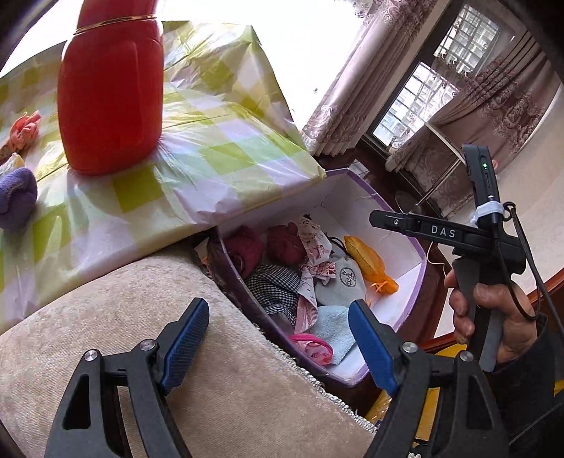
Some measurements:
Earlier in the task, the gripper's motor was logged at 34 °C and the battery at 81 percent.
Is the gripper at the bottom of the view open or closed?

The gripper is open, with its two fingers apart.

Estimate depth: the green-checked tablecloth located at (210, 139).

The camera is separated from the green-checked tablecloth located at (210, 139) by 0.267 m.

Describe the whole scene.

A gripper reaches over a beige, soft-looking surface towards a white box with a purple rim that holds rolled and folded cloth items. To the left is a table with a checked cover, with a red container and a few small bundles on it. On the right a hand holds another black gripper-like device, and there are curtains and a bright window behind.

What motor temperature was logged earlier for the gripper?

The gripper's motor was logged at 34 °C.

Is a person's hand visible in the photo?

Yes, on the right.

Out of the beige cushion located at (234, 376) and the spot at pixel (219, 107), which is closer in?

Between the beige cushion located at (234, 376) and the spot at pixel (219, 107), the lens is nearest to the beige cushion located at (234, 376).

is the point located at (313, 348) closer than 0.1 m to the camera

no

